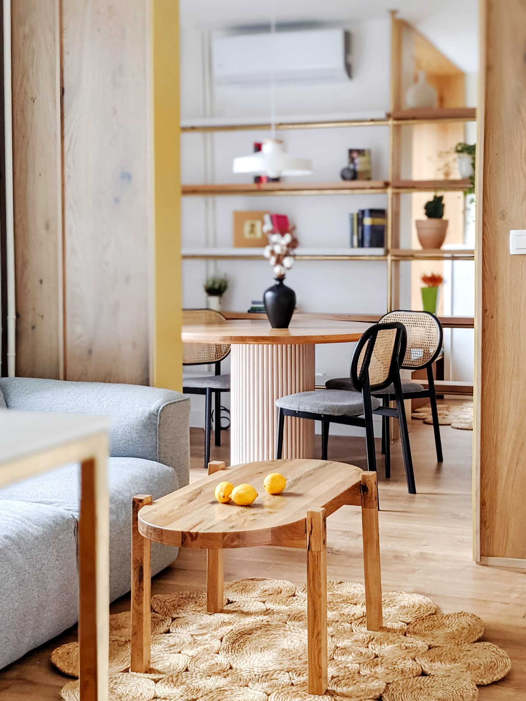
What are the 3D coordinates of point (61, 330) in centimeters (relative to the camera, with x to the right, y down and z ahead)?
(-76, -7, 331)

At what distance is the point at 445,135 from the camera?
6.85m

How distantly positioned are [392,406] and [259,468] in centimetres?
324

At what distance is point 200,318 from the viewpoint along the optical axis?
216 inches

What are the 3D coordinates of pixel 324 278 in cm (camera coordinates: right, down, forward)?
(43, -51, 629)

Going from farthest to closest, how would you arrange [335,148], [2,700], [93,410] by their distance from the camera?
[335,148], [93,410], [2,700]

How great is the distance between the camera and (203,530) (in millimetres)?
2002

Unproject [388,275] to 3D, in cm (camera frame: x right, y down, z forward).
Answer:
(87, -51, 610)

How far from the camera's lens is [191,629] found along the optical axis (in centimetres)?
245

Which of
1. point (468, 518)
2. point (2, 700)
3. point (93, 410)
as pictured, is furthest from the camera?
point (468, 518)

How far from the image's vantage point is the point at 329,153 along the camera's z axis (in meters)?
6.23

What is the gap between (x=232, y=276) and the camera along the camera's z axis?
6.52 meters

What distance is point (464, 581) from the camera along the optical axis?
114 inches

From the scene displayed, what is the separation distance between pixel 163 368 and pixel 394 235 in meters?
3.31

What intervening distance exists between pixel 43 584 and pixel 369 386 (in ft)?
6.72

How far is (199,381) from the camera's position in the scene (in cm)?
504

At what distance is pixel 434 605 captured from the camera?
8.64 feet

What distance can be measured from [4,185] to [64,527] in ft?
5.04

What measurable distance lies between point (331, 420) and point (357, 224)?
238cm

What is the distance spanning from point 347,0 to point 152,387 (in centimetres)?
366

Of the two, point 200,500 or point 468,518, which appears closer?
point 200,500

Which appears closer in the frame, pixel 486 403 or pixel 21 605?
pixel 21 605

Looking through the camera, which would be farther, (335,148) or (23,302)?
(335,148)
